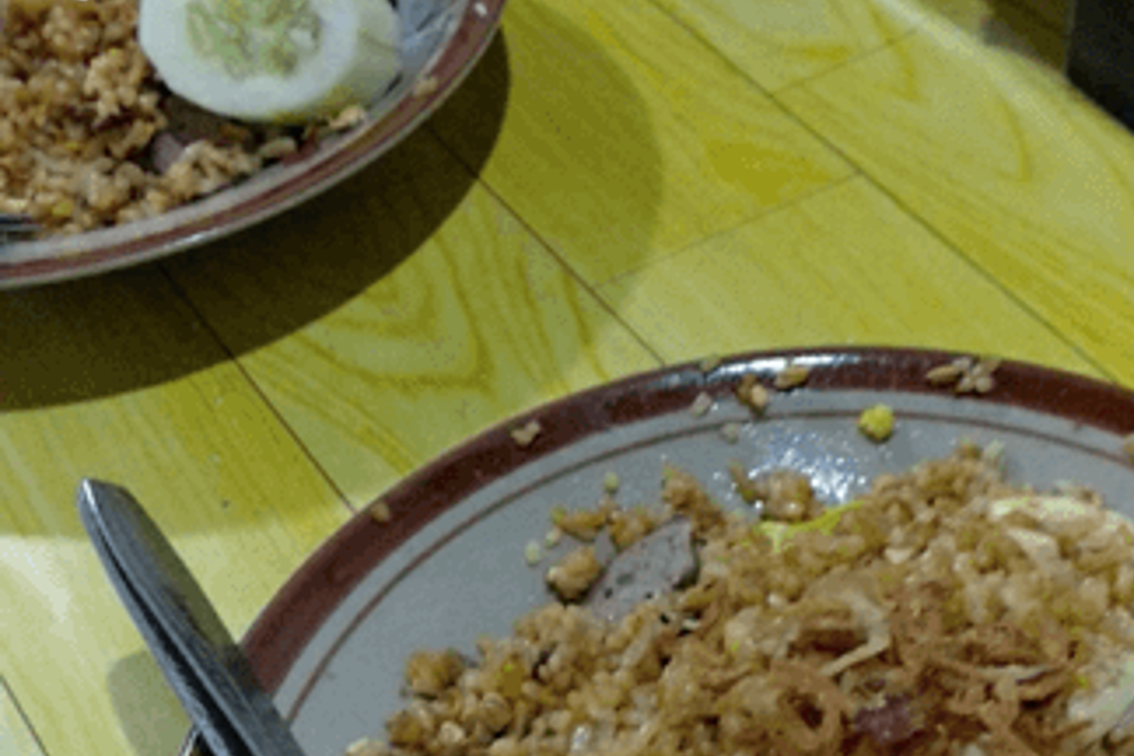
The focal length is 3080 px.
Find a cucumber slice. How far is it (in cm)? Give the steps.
Location: (267, 29)
Opposite edges: (141, 5), (400, 54)
Apparent size = √((400 − 141)² + (54 − 5)²) = 264 px
True size ≈ 5.3 cm
Depth = focal length × true size / apparent size = 3080 × 5.3 / 264 = 61.8 cm
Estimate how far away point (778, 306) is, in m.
0.63
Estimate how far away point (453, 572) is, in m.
0.52
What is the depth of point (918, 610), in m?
0.47
